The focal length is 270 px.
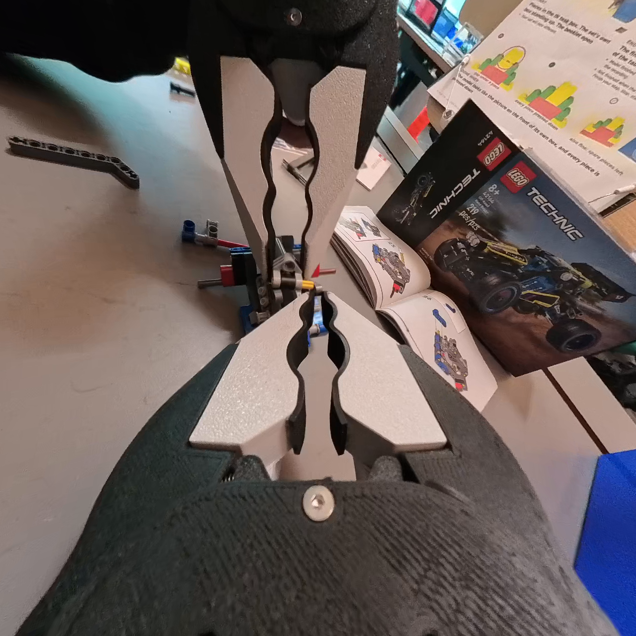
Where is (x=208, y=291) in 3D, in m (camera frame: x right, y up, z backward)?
(-0.075, 0.018, -0.183)

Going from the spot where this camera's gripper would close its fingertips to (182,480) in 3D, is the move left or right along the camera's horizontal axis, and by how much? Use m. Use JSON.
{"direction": "left", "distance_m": 0.029}

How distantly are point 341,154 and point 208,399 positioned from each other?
0.124 meters

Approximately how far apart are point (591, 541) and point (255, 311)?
339mm

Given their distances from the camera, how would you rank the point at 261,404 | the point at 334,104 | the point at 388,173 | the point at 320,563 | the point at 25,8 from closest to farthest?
the point at 320,563 < the point at 261,404 < the point at 334,104 < the point at 25,8 < the point at 388,173

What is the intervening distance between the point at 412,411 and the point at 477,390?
0.797 feet

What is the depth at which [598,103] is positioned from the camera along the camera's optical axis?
11.81 inches

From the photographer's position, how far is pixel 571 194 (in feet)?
0.739

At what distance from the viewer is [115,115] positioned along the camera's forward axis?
221 mm

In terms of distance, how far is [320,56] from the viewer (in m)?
0.124

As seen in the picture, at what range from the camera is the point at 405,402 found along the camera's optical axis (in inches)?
2.91

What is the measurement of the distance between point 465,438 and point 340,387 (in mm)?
33

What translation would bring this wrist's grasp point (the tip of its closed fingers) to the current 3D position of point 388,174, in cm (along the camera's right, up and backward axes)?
(11.8, 22.5, -29.1)

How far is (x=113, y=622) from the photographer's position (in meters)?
0.037

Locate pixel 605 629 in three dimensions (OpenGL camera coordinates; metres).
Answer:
(0.043, -0.047, -0.040)

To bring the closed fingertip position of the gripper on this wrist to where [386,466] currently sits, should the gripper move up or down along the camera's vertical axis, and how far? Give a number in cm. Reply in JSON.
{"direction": "down", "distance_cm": 4.7}

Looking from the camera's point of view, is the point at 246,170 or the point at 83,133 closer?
the point at 246,170

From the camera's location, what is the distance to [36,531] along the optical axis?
101mm

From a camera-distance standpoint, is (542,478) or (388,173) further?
(388,173)

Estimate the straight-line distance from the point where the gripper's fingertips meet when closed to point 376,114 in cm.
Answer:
9.0

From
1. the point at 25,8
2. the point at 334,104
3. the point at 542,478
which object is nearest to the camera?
the point at 334,104

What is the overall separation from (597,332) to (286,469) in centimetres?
30.0

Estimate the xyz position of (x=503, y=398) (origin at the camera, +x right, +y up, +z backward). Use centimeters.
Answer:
(19.9, -8.7, -28.6)

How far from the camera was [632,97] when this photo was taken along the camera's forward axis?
287 millimetres

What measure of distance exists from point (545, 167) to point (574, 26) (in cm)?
24.8

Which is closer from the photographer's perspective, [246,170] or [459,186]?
[246,170]

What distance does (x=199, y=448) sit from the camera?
0.064 meters
